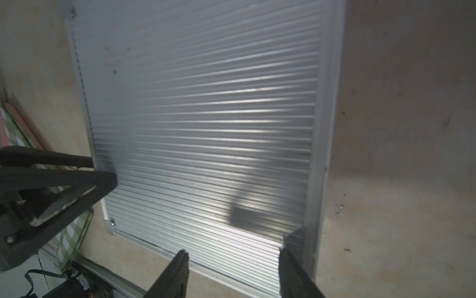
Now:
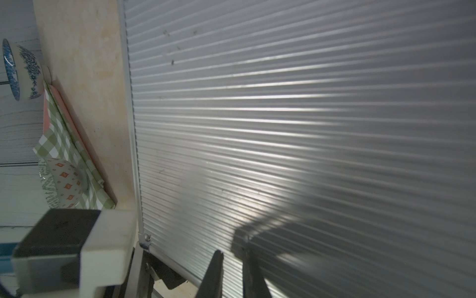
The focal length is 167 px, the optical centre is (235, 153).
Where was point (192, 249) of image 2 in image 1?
[169, 215]
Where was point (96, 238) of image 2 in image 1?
moved
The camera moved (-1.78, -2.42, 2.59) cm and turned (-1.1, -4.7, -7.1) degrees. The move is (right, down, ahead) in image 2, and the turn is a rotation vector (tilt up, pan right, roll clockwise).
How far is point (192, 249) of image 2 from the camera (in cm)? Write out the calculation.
Match in image 1: (169, 215)
Lens distortion: small, but non-square pixels can throw off triangulation
Depth ≈ 11.6 cm
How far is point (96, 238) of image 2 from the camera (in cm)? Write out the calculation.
Match in image 1: it moved, so can't triangulate
Depth ≈ 8.1 cm
